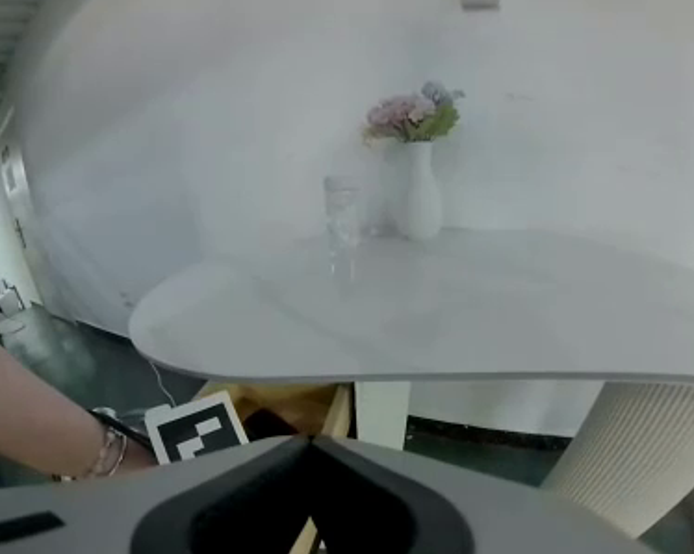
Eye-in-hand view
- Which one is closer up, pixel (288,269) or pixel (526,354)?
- pixel (526,354)
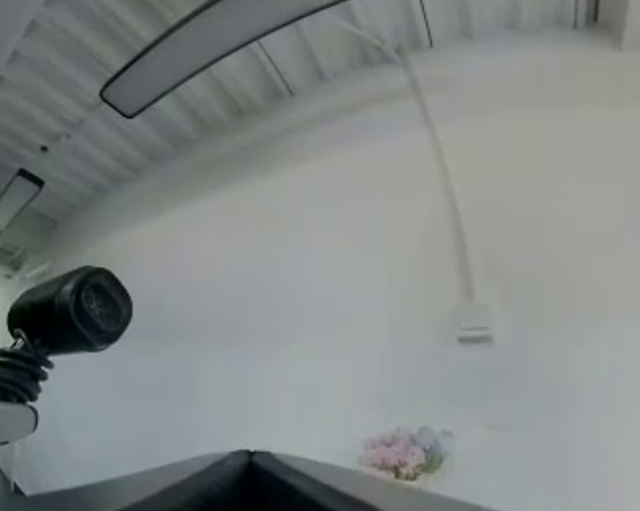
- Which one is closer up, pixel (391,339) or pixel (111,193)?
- pixel (391,339)
